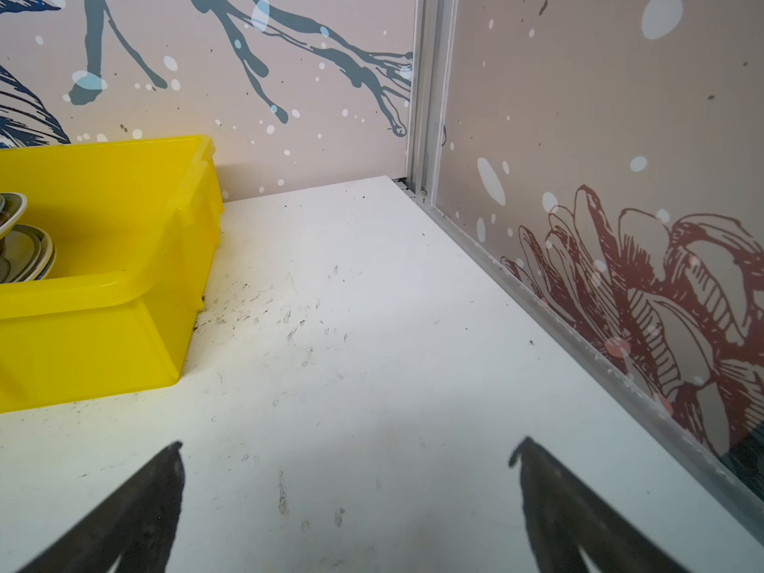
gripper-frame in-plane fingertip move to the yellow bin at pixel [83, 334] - left 155 millimetres, down 29 millimetres
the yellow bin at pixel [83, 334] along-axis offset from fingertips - 93 millimetres
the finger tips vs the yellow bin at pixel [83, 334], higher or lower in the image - lower
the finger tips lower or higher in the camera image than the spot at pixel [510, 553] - higher
